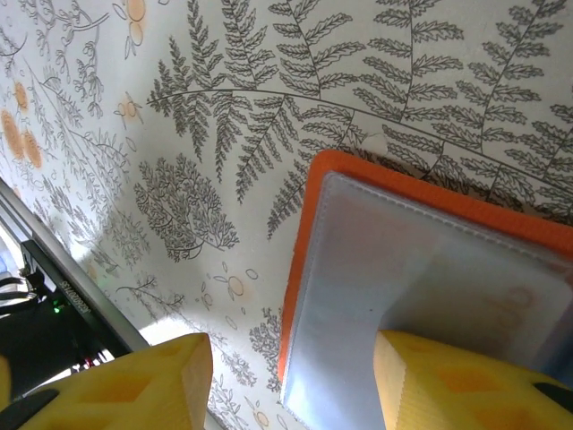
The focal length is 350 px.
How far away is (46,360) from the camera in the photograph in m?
0.26

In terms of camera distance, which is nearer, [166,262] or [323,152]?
[323,152]

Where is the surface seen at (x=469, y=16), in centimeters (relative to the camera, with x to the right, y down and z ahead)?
(3.8, -4.2, 7.3)

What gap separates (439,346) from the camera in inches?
3.07

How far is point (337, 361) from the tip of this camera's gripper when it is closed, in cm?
2.2

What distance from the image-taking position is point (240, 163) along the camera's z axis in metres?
0.13

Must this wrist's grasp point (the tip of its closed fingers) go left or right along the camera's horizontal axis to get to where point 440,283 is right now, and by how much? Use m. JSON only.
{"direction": "right", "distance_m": 0.033}

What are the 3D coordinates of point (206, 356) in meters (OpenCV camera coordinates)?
(-0.021, 0.036, 0.089)

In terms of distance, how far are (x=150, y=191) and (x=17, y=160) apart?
20.9cm

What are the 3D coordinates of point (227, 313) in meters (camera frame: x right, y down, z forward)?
(-0.029, 0.046, 0.163)

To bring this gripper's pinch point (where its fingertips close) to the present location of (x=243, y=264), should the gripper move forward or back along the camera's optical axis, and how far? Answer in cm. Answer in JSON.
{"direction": "forward", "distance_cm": 5.2}

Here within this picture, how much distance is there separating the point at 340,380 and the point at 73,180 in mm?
216

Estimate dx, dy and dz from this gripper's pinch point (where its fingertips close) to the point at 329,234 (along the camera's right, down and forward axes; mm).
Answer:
(10, -30, 1)

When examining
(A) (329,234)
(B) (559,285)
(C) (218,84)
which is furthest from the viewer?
(C) (218,84)

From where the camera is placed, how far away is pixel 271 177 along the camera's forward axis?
0.12 meters

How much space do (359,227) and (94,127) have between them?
0.17 meters

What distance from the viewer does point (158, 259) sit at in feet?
0.62

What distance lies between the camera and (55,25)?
18.5cm

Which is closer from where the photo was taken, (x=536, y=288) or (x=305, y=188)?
(x=536, y=288)

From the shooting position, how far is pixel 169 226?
17.2 cm

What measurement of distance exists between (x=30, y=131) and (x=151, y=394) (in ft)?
0.89

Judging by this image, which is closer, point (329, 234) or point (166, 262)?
point (329, 234)

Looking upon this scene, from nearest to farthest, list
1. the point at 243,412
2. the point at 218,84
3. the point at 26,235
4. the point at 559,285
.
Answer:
1. the point at 559,285
2. the point at 218,84
3. the point at 243,412
4. the point at 26,235

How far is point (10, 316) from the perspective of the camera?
0.27 meters

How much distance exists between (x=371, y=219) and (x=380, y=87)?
3.4 cm

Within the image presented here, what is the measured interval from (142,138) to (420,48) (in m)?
0.13

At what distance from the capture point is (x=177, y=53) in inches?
5.22
